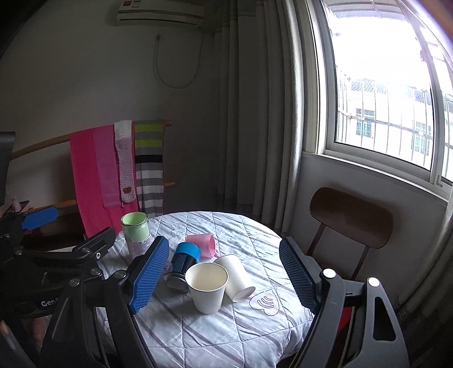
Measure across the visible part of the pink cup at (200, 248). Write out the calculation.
Physical span ≈ 5.5 cm
Endpoints: (199, 234), (201, 256)
Span in pixels = √((201 − 199)² + (256 − 234)²) = 22 px
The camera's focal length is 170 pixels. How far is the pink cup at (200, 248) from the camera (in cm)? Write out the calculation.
Depth = focal length × physical span ÷ span in pixels = 170 × 5.5 ÷ 22 = 42.5 cm
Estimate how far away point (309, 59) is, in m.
0.652
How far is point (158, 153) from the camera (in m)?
1.132
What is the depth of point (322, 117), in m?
0.770
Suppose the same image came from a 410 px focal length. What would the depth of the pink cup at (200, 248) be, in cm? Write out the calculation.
Depth = focal length × physical span ÷ span in pixels = 410 × 5.5 ÷ 22 = 102.5 cm
